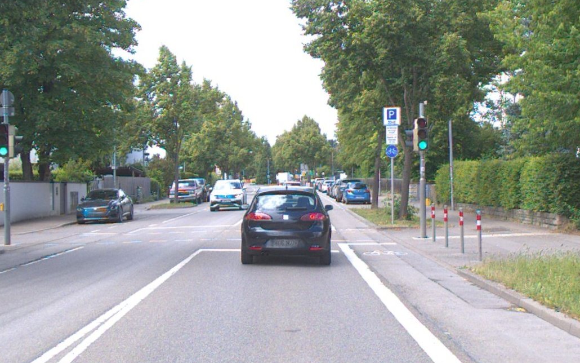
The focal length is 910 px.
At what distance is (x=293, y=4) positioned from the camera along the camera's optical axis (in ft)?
110

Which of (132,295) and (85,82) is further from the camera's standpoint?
(85,82)

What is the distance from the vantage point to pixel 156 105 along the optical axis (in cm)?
6157

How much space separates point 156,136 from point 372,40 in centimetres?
3001

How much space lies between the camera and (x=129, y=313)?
1083 cm

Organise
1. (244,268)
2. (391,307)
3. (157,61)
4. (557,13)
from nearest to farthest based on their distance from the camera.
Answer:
(391,307)
(244,268)
(557,13)
(157,61)

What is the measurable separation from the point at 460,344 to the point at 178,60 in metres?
55.1

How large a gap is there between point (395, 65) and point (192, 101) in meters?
31.5

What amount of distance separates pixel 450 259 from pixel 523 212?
12.6 m

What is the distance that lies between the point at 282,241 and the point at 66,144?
28.4 m

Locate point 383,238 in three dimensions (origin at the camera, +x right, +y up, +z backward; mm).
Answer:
(2667, -1532, -25809)

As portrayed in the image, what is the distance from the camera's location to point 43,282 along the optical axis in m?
14.8

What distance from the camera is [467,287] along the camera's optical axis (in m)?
13.7

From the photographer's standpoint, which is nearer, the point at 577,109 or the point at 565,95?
the point at 565,95

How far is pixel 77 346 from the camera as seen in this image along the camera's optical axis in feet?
28.3

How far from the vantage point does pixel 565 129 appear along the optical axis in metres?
26.4

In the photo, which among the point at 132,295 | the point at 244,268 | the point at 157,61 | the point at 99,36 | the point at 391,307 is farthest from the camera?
the point at 157,61

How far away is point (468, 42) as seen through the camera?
3204 centimetres

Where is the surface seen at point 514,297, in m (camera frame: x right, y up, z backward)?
(2.96, -1.45, -11.94)

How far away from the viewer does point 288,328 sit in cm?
976

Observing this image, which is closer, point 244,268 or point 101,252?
point 244,268

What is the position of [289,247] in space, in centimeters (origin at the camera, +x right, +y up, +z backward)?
(-1, -112, -1623)

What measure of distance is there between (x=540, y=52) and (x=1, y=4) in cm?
1389
